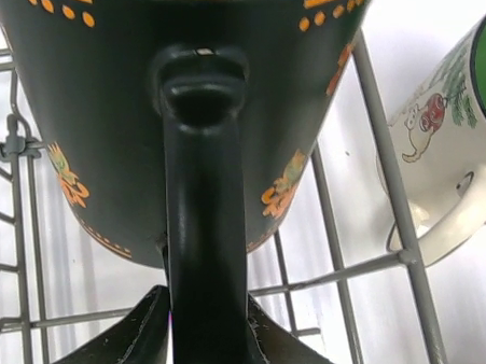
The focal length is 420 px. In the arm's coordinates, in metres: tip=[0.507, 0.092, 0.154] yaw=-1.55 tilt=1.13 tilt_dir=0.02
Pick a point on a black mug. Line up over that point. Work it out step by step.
Black mug: pixel (188, 115)
Going straight down, the gripper lands at: (197, 294)
Offset right in the image ≈ -0.001 m
Offset up in the image ≈ 0.026 m
Image right, in the arm's axes = (cos(yaw), sin(yaw)) = (cos(-1.55), sin(-1.55)) = (0.021, -1.000)
Image up, in the arm's axes = (-sin(yaw), cos(yaw)) = (1.000, 0.021)
Move = offset right × image right + offset up × image up = -0.001 × (0.021, -1.000) + 0.026 × (1.000, 0.021) = (0.026, 0.002) m
Goal = tip + move = (0.507, 0.092) + (0.026, 0.002) = (0.533, 0.094) m
Distance to move = √(0.026² + 0.002²) = 0.026 m
Already lined up (within 0.02 m)? 0.026 ≥ 0.02, so no
